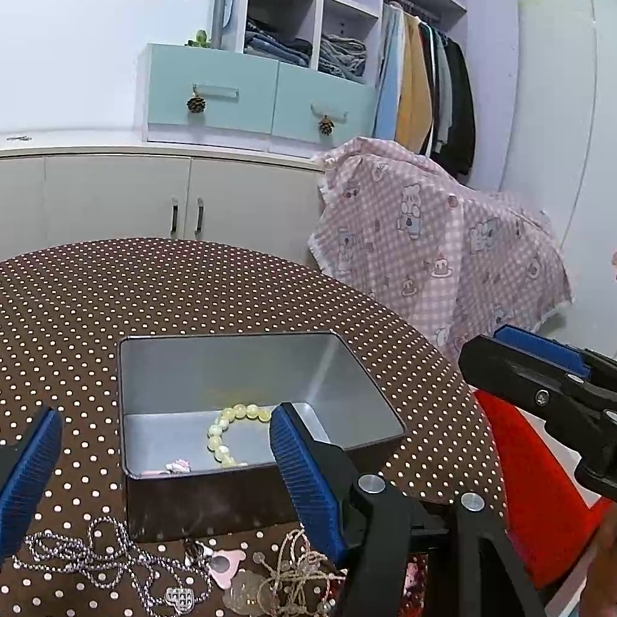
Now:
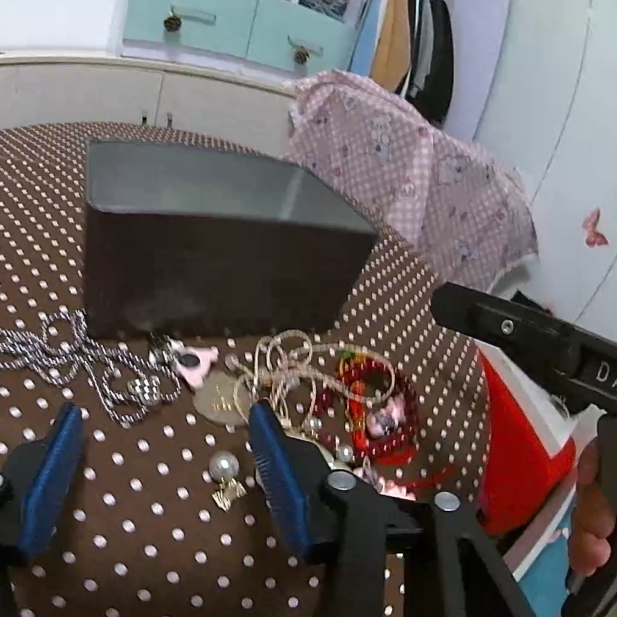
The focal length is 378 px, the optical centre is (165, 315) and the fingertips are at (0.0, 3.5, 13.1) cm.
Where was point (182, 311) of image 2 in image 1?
[214, 511]
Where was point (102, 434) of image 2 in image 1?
out of view
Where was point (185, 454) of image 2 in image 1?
out of view
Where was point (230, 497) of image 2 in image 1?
out of view
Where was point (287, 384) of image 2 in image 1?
[305, 578]
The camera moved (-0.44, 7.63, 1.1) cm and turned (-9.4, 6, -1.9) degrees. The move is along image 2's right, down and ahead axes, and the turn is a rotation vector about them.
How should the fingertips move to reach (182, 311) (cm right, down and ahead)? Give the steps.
In image 1: (214, 511)
Lens distortion: too large to triangulate
Depth by eye ≈ 16.9 cm
Right of the camera = (x − centre x) × depth ÷ focal length = (182 − 165) × 16.9 ÷ 378 = 0.8 cm
Down from the camera = (y − centre y) × depth ÷ focal length = (311 − 315) × 16.9 ÷ 378 = -0.2 cm
Offset = (right, down, depth) − fingertips = (0.8, -0.2, 16.9) − (0.0, 3.5, 13.1) = (0.8, -3.7, 3.8) cm
Is that point where the fingertips would close? no
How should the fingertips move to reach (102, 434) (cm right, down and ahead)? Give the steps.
In image 1: out of view, so can't triangulate
Depth by eye ≈ 13.6 cm
Right of the camera ≈ -2.4 cm
Down from the camera ≈ 4.5 cm
Offset = (right, down, depth) − fingertips = (-2.4, 4.5, 13.6) − (0.0, 3.5, 13.1) = (-2.4, 1.0, 0.5) cm
Is that point where the fingertips would close? maybe
